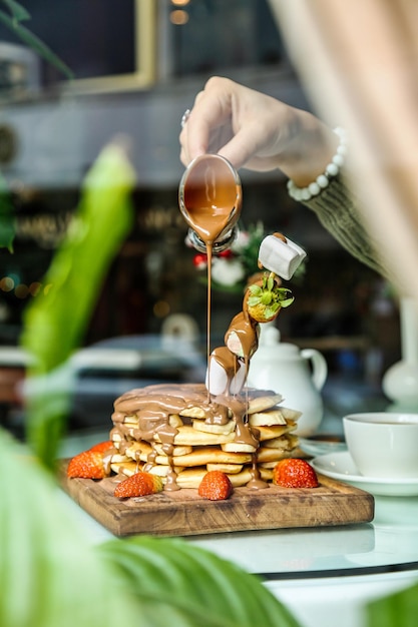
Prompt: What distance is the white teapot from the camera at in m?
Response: It's about 1.243m away.

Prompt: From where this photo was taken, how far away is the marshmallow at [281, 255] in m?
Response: Estimated at 1.042m.

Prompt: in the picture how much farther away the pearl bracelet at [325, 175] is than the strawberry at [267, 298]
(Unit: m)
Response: It's 0.161m farther away.

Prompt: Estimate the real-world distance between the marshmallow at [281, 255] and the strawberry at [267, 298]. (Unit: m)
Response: roughly 0.045m

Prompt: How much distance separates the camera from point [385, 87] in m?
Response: 0.678m, roughly.

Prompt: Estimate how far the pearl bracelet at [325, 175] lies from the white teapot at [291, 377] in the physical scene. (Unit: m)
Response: Around 0.195m.

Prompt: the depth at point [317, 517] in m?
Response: Depth: 1.018m.

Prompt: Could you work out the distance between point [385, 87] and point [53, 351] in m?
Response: Straight line: 0.223m.

